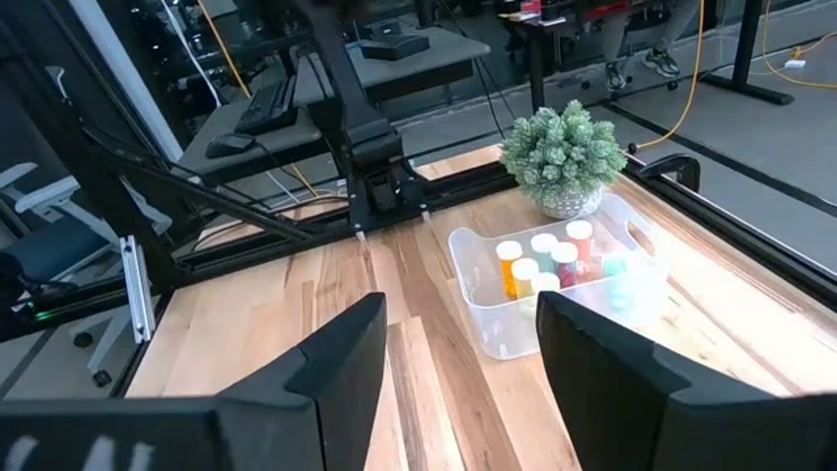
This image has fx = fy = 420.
- Ignore everything else; how wide is the green plant?
1: 10.6 in 2: 7.4 in 3: 5.2 in 4: 3.6 in
- 3: 5.2 in
- Let me know the depth of the white round cap located at x=544, y=241.
1: 9.8 in 2: 17.9 in 3: 32.7 in
- 2: 17.9 in
